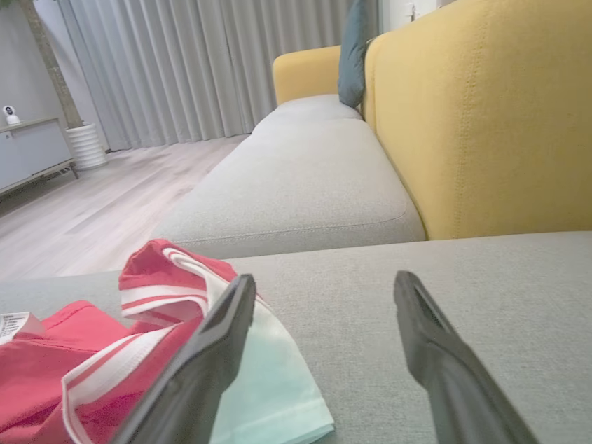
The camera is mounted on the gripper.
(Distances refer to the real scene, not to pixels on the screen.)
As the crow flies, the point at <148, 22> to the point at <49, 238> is 9 feet.
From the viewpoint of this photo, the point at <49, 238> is 6 feet away.
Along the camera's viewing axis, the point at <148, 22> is 12 feet out.
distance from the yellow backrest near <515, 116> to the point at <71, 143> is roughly 11 feet
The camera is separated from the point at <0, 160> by 8 feet.
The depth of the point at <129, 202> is 7 feet.
